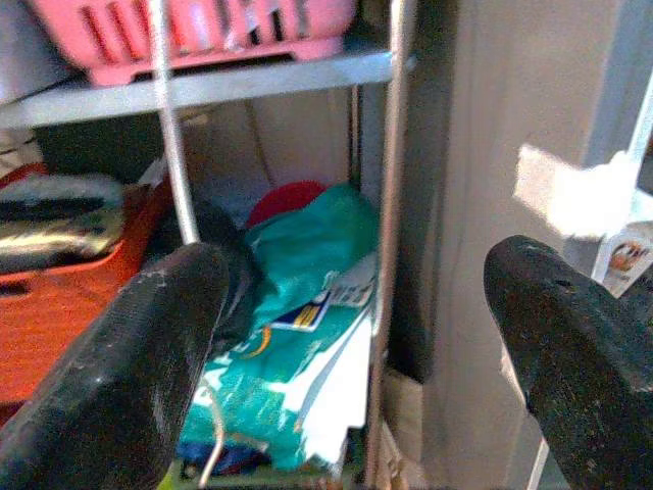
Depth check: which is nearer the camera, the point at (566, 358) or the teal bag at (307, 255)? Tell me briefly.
Should be the point at (566, 358).
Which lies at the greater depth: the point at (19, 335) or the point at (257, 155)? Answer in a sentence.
That would be the point at (257, 155).
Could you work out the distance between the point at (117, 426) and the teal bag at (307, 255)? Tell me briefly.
Roughly 19.2 inches in a straight line.
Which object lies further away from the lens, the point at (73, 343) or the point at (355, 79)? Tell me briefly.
The point at (355, 79), by depth.
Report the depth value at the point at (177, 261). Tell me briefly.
3.2 inches.
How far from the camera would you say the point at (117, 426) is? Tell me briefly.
Roughly 2.2 inches from the viewpoint.
